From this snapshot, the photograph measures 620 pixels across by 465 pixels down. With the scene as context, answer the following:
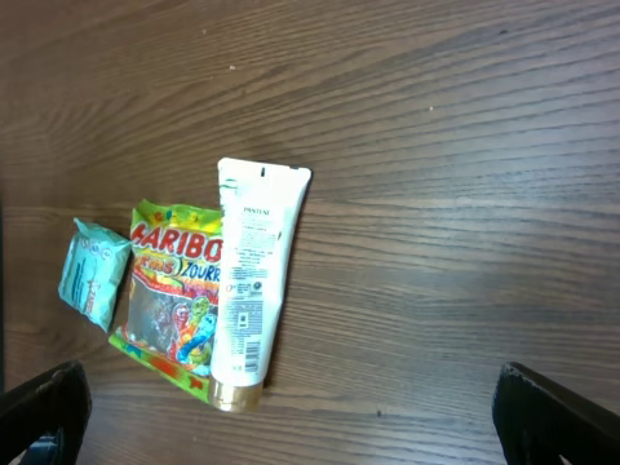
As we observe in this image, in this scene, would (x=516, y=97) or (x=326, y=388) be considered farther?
(x=326, y=388)

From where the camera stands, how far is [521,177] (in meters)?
0.291

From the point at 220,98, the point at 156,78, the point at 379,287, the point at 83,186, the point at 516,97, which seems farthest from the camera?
the point at 83,186

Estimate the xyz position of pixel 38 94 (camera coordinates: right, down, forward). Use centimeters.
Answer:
(-36.0, -18.2, 53.2)

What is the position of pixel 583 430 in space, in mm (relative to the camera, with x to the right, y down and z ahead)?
(44, 32, 69)

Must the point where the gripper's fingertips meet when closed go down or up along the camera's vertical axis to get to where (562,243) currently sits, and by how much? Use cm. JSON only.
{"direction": "up", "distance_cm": 2.7}

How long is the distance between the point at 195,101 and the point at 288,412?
31.2 centimetres

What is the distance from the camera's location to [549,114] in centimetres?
28.2

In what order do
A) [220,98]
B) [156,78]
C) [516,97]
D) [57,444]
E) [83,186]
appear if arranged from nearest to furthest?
[57,444], [516,97], [220,98], [156,78], [83,186]

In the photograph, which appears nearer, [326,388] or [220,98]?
[326,388]

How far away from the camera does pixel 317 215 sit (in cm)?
35.9

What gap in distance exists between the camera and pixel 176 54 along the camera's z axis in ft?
1.387

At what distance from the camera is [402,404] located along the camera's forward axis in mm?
333

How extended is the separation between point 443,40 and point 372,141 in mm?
87

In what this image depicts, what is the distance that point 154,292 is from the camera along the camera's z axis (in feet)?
1.285

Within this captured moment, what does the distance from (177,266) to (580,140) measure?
0.332 metres

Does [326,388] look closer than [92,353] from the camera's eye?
Yes

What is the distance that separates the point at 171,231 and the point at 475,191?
27.3cm

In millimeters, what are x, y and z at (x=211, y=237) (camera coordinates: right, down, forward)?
(-93, 4, 390)

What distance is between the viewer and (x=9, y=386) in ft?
1.917

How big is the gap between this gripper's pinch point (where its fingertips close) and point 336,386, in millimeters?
281

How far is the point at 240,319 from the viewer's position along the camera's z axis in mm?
344

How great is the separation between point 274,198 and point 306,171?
0.036 metres

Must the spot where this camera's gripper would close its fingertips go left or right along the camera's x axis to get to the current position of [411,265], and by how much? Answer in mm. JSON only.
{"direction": "right", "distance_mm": 82}

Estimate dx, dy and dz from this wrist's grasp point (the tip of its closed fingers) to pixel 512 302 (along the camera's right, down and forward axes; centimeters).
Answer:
(14.5, 1.4, 20.2)

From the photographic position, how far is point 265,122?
37.8cm

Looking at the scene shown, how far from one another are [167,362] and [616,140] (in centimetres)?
41.3
